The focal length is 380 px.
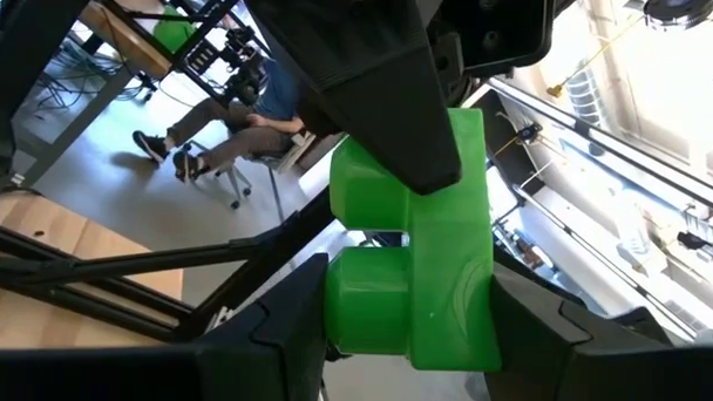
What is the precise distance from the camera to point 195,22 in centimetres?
164.2

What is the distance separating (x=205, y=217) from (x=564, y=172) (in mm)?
4555

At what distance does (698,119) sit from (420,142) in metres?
3.75

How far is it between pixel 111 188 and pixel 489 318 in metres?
2.45

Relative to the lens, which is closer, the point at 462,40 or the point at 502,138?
the point at 462,40

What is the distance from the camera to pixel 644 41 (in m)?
2.81

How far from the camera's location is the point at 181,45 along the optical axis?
1671mm

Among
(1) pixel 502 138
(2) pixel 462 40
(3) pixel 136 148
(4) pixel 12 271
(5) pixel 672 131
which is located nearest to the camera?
(2) pixel 462 40

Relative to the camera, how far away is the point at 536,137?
5.32m

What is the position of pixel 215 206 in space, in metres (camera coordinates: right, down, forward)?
(-1.061, 0.049, 2.881)

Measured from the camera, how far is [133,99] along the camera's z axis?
9.918 ft

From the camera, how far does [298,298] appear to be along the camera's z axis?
7.6cm

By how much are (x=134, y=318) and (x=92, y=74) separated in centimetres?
250.0

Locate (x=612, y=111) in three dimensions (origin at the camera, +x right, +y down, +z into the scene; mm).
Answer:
(2426, -838, 3513)

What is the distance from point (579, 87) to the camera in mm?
3240

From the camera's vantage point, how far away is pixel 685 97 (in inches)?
109.91

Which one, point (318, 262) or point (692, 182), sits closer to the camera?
point (318, 262)

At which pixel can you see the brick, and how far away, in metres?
[416,260], 0.088 metres
